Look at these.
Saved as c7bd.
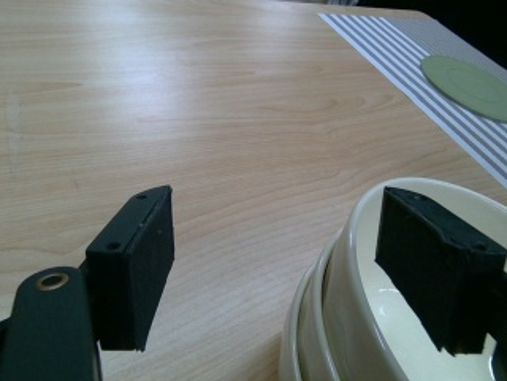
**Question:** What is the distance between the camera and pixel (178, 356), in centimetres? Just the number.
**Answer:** 17.7

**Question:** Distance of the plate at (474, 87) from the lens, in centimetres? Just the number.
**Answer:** 49.8

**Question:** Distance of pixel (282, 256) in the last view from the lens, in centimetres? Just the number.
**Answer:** 23.3

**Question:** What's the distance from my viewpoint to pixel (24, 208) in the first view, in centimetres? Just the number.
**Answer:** 20.6

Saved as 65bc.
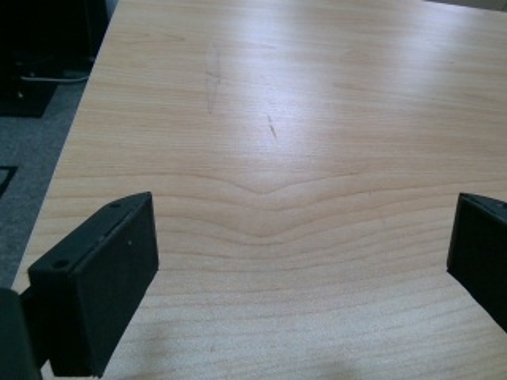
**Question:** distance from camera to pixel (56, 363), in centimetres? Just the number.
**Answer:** 6.7

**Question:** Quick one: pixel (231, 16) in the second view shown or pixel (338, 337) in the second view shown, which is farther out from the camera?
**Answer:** pixel (231, 16) in the second view shown

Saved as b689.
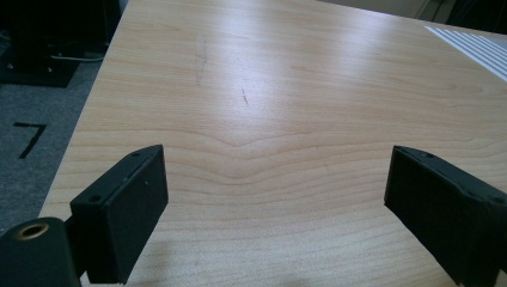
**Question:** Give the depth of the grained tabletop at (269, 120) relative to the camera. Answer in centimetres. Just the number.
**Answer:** 19.0

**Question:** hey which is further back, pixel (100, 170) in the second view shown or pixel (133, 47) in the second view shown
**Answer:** pixel (133, 47) in the second view shown

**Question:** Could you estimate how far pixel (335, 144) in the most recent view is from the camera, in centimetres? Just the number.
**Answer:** 18.6

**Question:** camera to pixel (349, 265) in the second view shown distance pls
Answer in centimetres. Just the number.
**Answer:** 14.3

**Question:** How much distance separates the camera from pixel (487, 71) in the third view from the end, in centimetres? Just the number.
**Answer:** 55.6

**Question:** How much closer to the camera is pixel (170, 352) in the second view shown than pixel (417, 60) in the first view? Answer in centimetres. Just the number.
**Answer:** 40.7

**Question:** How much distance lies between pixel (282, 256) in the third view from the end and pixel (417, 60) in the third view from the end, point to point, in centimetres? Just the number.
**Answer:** 43.7

